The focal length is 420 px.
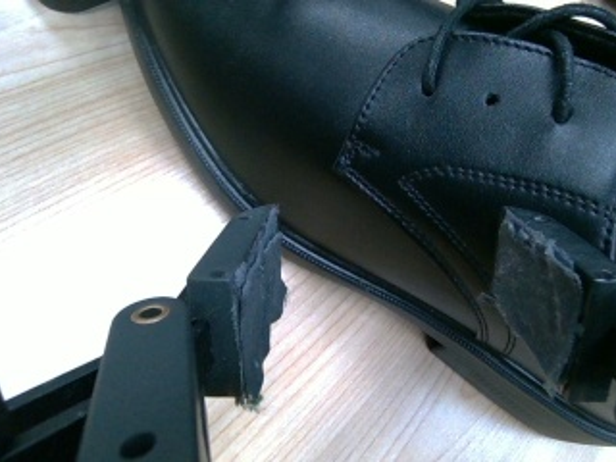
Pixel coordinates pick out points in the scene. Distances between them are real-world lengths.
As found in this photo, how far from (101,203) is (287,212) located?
6.9 centimetres

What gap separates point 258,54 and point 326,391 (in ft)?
0.388

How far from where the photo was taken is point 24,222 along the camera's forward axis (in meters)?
0.152

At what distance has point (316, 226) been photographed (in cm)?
14.5

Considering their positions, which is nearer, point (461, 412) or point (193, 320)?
point (193, 320)

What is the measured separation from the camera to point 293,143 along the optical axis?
0.411ft

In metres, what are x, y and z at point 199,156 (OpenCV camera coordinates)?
(-0.041, -0.028, 0.162)

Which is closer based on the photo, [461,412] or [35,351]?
[35,351]

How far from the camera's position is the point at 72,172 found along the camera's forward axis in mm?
161

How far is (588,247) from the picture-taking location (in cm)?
7.5

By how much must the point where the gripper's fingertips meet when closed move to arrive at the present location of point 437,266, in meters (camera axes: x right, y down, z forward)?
(0.015, 0.003, 0.002)

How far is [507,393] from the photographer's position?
14.7 cm

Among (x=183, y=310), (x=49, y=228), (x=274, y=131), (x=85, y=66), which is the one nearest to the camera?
(x=183, y=310)

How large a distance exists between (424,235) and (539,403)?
78mm

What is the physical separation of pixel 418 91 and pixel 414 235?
3.7 centimetres

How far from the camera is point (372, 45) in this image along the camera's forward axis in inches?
4.33

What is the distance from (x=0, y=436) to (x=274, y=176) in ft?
0.324

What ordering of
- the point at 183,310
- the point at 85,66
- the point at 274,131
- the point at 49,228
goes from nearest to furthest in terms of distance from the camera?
the point at 183,310 → the point at 274,131 → the point at 49,228 → the point at 85,66

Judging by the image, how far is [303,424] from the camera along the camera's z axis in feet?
0.492

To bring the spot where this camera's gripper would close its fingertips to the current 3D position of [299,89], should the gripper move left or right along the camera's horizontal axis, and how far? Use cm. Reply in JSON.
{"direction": "left", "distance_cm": 2.3}

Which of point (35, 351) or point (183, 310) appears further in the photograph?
point (35, 351)

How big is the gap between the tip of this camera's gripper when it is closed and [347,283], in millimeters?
42

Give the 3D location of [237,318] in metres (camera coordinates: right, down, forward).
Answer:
(-0.012, 0.016, 0.076)

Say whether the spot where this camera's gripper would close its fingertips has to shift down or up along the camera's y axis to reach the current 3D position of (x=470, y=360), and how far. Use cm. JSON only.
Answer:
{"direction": "down", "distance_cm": 4.0}

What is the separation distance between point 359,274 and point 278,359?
4.4 centimetres

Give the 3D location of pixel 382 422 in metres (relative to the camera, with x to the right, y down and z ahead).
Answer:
(0.028, 0.073, 0.156)

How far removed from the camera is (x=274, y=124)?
12.8 centimetres
